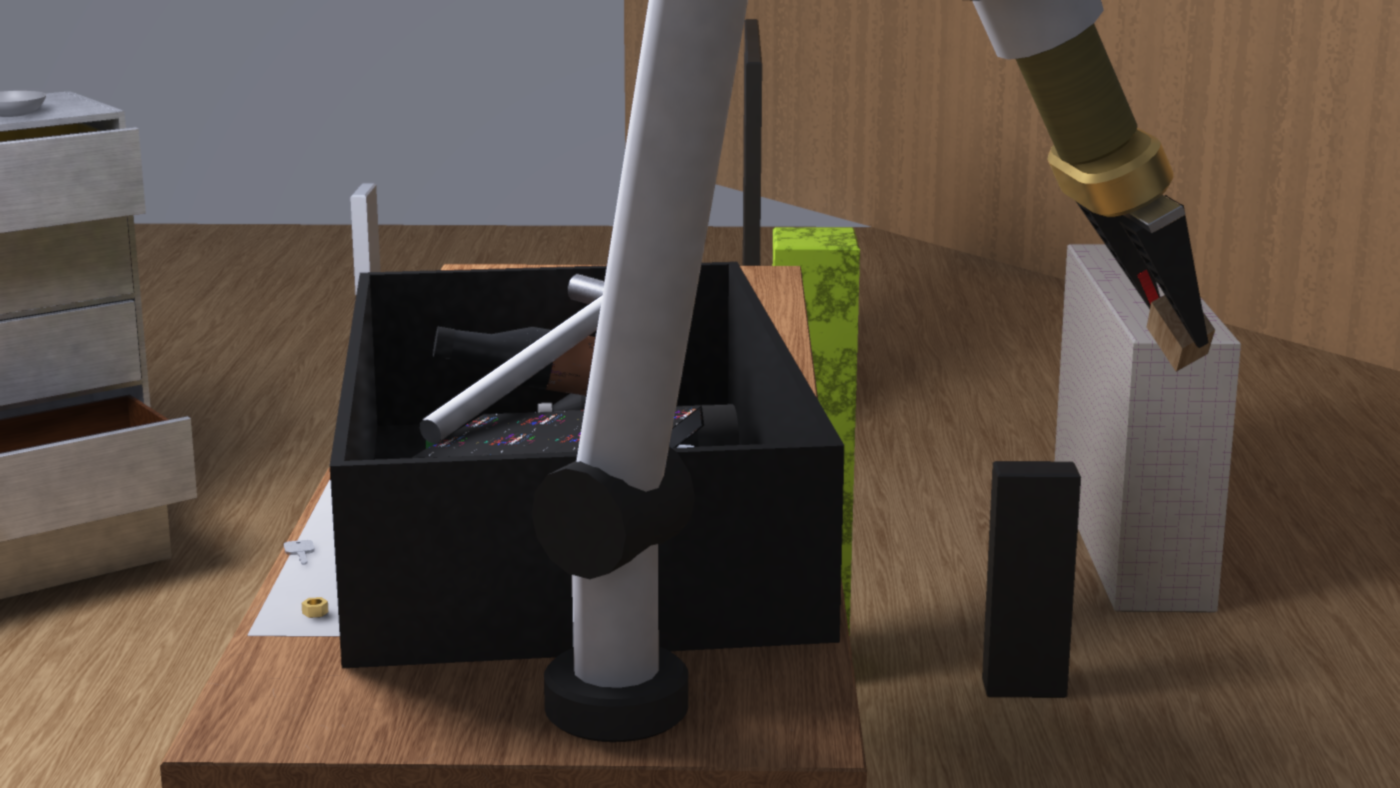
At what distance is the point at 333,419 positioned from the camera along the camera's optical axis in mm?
4509

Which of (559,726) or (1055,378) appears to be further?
(1055,378)

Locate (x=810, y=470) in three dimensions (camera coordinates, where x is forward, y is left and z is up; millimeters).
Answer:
(1568, -87, -60)

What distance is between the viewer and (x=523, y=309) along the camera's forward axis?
2108 mm

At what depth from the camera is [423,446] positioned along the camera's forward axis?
2.065 meters

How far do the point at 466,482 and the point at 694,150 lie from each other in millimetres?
366

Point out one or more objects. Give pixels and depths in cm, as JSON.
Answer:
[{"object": "key", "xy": [299, 549], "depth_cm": 179.6}]

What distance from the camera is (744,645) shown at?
5.275ft

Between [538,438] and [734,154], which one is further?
[734,154]

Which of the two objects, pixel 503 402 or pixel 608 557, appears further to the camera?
pixel 503 402

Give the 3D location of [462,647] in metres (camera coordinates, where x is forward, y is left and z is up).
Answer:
(1.578, 0.188, -0.201)

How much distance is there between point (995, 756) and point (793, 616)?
1.486 meters

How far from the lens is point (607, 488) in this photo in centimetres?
139.2

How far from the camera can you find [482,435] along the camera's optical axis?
182.1 cm

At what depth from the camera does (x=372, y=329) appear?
2.095m

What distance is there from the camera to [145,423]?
3650 mm

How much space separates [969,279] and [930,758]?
2897 mm

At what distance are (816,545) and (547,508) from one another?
26.2 cm
